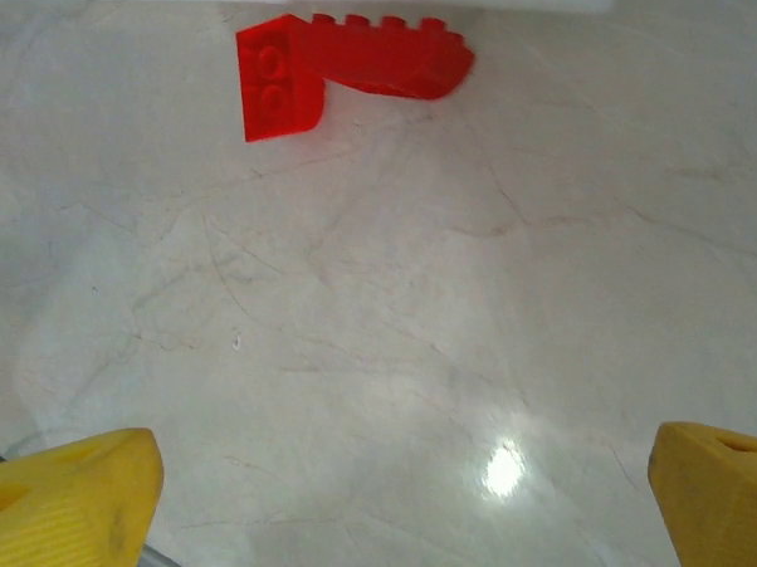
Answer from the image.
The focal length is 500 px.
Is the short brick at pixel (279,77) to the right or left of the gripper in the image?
left
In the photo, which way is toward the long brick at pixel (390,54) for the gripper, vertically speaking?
up
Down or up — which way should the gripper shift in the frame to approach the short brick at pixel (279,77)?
up
